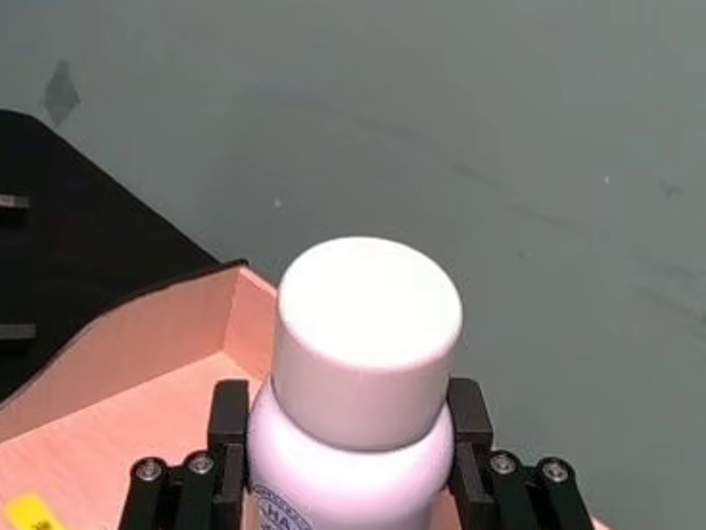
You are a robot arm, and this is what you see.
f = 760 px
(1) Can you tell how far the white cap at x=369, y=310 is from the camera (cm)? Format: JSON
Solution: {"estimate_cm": 13.3}
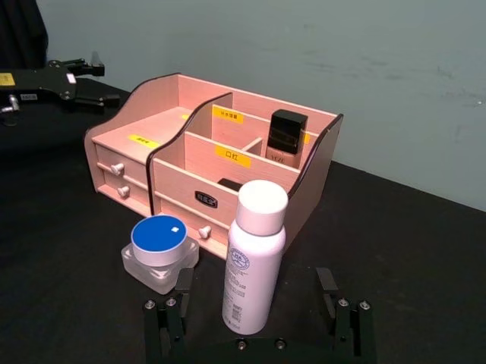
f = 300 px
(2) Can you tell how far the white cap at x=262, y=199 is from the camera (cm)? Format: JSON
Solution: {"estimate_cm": 20.4}
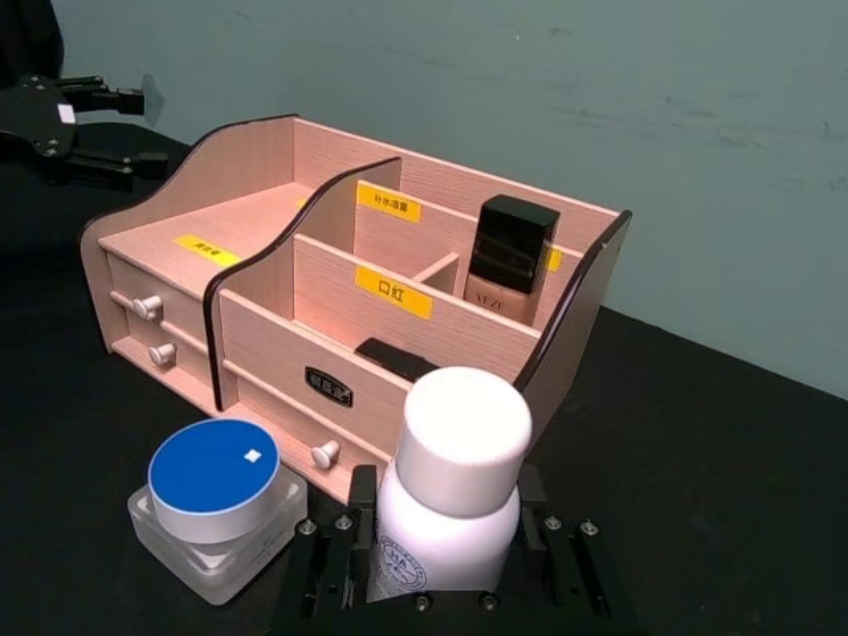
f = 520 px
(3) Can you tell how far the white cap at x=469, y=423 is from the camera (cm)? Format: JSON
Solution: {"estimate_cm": 12.9}
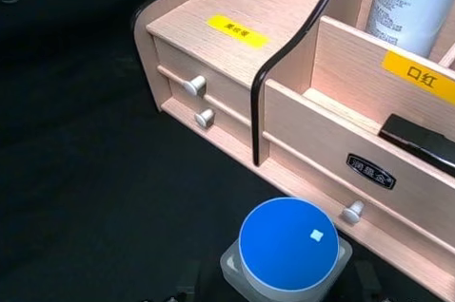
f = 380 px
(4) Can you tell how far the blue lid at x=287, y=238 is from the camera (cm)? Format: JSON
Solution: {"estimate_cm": 20.0}
